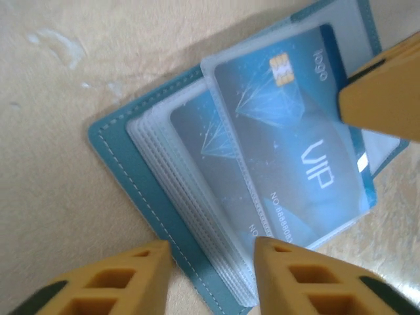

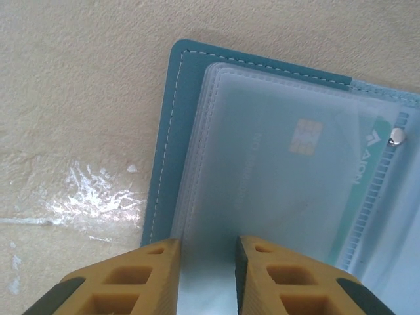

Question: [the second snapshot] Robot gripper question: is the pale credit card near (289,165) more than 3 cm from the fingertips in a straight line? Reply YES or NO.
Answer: YES

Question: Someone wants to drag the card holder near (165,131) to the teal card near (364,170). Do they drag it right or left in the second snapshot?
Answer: Right

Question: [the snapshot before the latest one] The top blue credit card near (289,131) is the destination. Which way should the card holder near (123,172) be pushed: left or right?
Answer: Right

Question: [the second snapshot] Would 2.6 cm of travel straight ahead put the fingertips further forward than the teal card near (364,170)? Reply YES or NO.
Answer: YES

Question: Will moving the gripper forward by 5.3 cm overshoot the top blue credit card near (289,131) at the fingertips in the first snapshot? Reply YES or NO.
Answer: YES

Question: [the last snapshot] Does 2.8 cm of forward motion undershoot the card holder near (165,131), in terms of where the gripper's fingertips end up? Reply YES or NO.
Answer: NO

